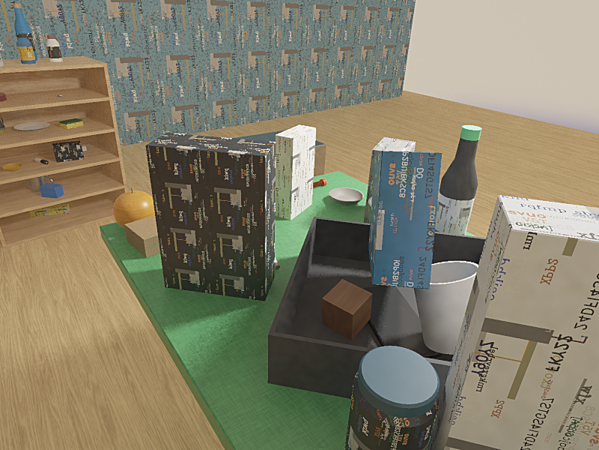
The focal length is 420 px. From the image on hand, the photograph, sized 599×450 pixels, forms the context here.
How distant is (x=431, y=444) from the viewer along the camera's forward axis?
38.1 centimetres

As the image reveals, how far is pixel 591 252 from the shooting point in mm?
228

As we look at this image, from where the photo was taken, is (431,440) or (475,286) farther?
(431,440)

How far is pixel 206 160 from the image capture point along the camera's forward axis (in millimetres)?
542

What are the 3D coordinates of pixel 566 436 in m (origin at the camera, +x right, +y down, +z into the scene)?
(0.183, 0.145, 0.288)

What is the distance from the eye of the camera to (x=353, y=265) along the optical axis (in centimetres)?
72.4

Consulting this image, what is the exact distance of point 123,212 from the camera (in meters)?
0.766

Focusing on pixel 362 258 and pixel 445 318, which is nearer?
pixel 445 318

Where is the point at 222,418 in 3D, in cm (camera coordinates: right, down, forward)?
(-8.3, 20.8, 45.2)

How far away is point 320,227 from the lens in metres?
0.724

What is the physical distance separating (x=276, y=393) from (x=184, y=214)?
26.8 cm

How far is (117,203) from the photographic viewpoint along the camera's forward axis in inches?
30.47

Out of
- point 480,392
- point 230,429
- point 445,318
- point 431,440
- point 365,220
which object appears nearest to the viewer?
point 480,392

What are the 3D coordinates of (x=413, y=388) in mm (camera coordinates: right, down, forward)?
(90, 129, 332)

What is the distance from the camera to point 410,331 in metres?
0.569

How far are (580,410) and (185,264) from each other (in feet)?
1.647

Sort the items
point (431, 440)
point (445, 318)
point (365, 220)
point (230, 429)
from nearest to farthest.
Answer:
point (431, 440) < point (230, 429) < point (445, 318) < point (365, 220)

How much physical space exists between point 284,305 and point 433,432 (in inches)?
8.26

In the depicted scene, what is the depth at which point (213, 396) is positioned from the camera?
0.477 metres

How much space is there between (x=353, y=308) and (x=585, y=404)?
0.958 ft

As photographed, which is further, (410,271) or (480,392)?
(410,271)

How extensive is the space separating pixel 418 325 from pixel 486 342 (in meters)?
0.318

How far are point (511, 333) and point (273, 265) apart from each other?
0.440m
